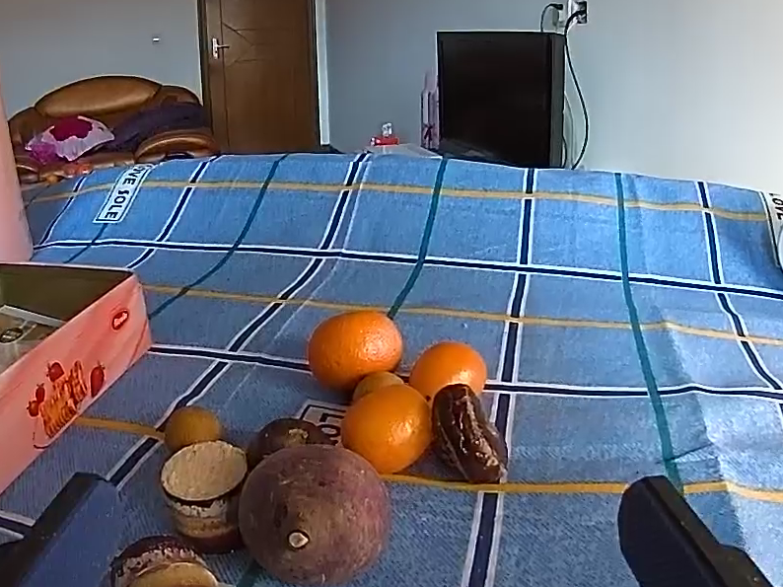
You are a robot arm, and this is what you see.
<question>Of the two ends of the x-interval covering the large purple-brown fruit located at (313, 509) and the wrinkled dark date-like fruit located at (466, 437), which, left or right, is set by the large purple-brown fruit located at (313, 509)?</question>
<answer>left</answer>
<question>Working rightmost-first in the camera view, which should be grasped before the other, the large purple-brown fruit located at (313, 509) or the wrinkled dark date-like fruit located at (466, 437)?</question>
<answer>the wrinkled dark date-like fruit</answer>
